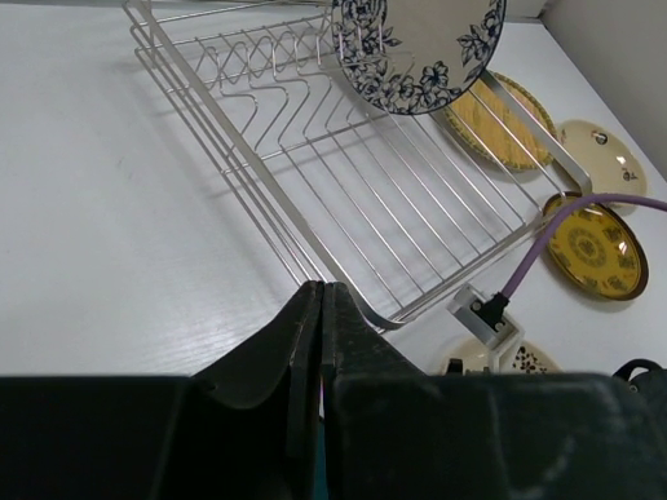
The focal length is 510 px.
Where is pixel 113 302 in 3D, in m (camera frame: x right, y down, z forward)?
(-0.170, 0.041, 0.392)

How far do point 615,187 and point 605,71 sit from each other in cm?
27.7

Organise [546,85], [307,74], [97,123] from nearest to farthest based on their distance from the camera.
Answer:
[97,123] < [307,74] < [546,85]

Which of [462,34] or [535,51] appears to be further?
[535,51]

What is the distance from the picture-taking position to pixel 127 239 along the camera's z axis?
42.1 cm

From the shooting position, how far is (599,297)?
0.572 metres

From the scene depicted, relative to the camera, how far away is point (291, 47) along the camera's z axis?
618 millimetres

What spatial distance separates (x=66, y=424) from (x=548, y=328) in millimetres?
552

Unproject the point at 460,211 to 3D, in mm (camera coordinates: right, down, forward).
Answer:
(144, -44, 568)

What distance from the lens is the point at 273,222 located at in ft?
1.536

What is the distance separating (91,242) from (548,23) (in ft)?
2.922

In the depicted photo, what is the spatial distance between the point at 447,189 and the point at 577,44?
0.519 metres

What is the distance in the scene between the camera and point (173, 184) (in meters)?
0.462

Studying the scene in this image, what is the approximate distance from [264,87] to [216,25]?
0.110 m

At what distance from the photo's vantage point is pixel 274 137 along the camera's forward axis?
0.533 metres

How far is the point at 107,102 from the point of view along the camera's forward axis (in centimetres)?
48.4

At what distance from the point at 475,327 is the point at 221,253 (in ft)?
0.737

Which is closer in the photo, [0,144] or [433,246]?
[0,144]

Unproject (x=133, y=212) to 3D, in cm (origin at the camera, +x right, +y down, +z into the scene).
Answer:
(-17.1, -3.2, 43.5)

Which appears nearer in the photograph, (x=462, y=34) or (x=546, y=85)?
(x=462, y=34)

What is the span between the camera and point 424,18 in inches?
20.40

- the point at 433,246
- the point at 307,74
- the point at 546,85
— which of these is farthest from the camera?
the point at 546,85

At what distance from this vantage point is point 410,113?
0.555m
